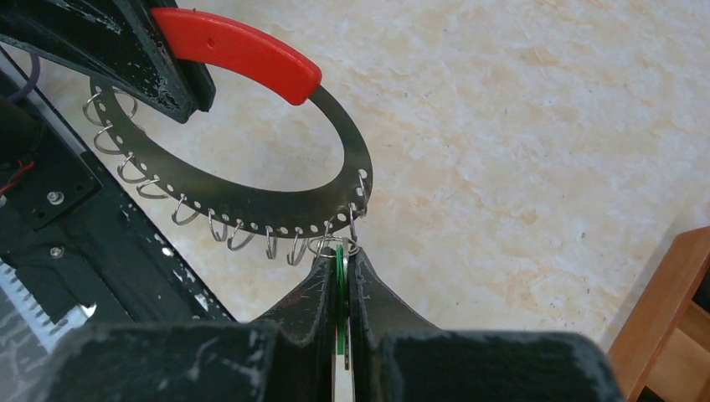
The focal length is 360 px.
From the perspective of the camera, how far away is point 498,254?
0.360 metres

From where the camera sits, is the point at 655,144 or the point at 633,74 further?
the point at 633,74

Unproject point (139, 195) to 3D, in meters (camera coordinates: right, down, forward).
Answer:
(-0.219, -0.008, 0.364)

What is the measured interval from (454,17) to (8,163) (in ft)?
1.683

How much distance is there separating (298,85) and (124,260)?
0.309 meters

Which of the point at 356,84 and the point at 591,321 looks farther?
the point at 356,84

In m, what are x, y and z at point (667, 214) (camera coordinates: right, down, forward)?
(0.333, 0.012, 0.381)

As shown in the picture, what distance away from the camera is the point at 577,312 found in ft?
1.130

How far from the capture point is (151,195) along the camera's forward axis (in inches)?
14.32

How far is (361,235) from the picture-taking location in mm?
360

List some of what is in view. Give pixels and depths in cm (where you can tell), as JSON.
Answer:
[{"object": "hoop", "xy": [276, 213]}, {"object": "green-headed key", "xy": [340, 276], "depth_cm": 11.3}]

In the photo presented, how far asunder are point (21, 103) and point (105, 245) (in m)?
0.194

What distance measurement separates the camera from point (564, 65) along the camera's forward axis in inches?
17.20

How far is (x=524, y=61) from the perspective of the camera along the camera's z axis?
436mm

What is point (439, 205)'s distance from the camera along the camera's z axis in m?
0.373

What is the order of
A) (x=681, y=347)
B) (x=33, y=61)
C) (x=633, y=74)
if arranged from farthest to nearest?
(x=633, y=74) > (x=33, y=61) > (x=681, y=347)

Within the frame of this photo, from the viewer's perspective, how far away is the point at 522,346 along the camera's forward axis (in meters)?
0.032

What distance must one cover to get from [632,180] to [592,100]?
0.342 feet
